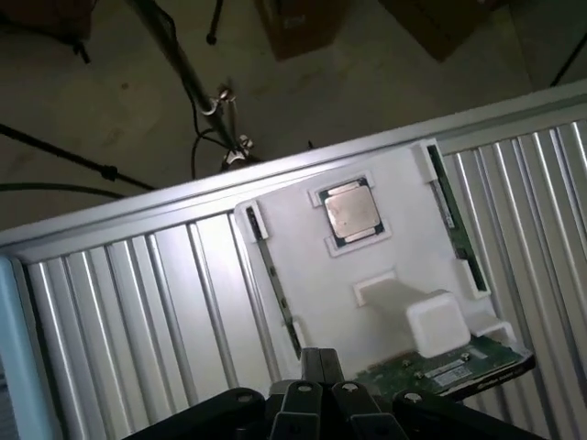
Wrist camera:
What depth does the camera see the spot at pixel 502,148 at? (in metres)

roughly 0.348 metres

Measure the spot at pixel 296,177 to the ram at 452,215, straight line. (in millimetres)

roughly 145 millimetres

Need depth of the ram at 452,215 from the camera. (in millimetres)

roughly 317 millimetres

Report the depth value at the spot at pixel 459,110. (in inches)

roughly 47.7 inches

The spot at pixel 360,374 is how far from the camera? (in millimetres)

roughly 311 millimetres

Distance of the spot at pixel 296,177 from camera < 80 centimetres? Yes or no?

yes

